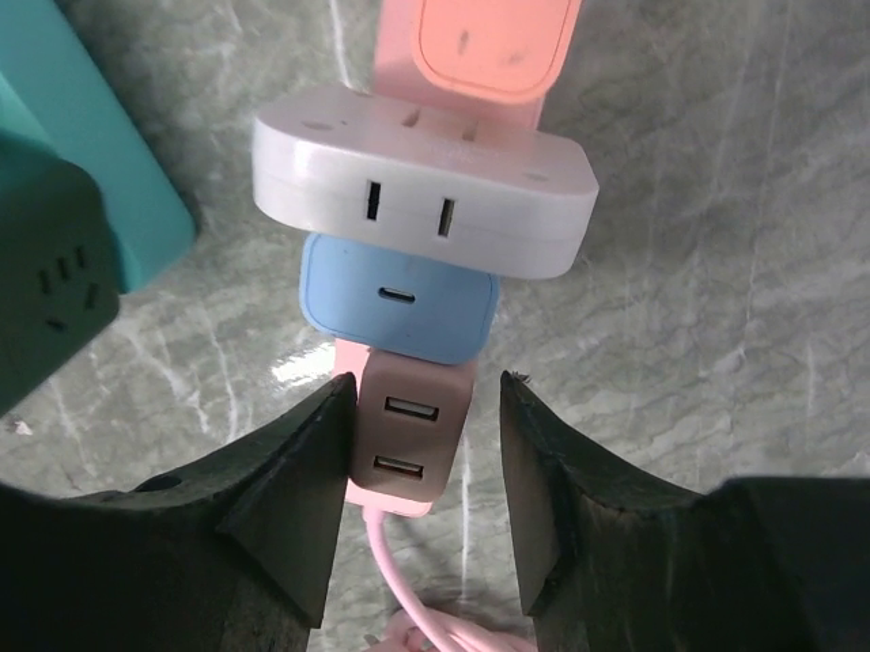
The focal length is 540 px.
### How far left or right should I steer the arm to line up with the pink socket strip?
0.8 cm to the left

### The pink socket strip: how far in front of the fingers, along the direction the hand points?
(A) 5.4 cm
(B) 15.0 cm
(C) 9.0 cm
A

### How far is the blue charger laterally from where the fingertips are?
0.5 cm to the left

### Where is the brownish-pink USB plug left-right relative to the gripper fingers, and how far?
0.3 cm to the left

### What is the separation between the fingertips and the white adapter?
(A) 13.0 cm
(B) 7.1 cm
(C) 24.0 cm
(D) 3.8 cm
B

